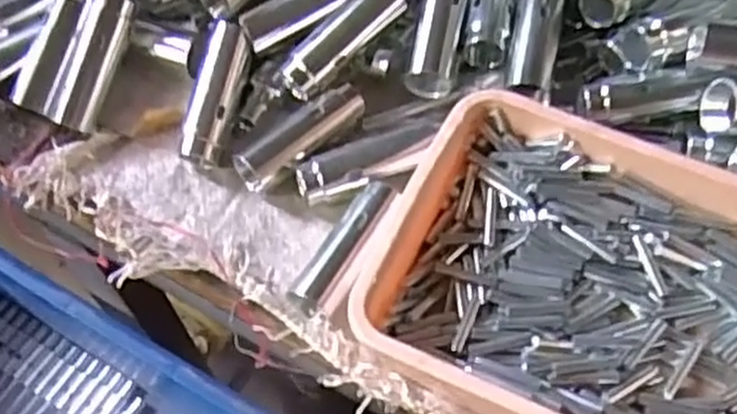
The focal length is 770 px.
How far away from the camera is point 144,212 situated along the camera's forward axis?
372 mm

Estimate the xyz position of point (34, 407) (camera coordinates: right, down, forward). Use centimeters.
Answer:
(-28.1, 16.8, 63.1)

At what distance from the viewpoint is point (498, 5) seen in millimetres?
395

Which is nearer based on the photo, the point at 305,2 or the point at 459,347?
the point at 459,347

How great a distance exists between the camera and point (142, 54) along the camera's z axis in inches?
15.91

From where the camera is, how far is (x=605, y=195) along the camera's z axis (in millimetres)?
350

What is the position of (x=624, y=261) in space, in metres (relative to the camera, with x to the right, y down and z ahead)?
(0.113, 0.024, 0.340)

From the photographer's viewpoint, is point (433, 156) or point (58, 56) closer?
point (433, 156)

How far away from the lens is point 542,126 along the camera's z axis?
1.163 feet

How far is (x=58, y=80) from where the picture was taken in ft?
1.287

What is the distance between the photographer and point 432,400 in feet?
1.060

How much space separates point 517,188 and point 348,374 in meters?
0.114

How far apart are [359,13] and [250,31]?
0.055 metres

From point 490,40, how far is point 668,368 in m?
0.178

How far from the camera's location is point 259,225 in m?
0.369

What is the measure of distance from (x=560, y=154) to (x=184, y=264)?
182 mm

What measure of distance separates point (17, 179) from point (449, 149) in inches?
8.38

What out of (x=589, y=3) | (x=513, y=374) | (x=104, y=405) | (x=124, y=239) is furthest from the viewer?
(x=104, y=405)

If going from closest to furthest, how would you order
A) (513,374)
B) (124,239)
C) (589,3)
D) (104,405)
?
(513,374)
(124,239)
(589,3)
(104,405)

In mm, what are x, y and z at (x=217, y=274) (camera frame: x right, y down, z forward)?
(-70, 31, 349)

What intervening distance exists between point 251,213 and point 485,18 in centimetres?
15.3

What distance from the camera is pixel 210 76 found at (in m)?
0.382

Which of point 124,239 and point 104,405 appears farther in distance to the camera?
point 104,405
